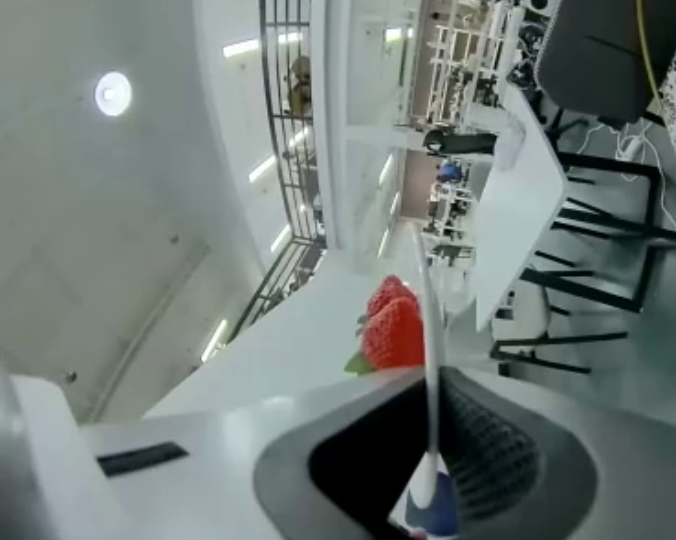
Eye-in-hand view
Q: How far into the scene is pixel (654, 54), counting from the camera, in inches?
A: 9.7
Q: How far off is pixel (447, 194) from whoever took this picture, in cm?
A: 676.5
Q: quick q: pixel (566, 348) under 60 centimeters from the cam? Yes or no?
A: no
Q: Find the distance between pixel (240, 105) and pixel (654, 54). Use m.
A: 6.797
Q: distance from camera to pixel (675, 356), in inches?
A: 20.9
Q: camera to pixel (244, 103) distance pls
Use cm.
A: 565.0
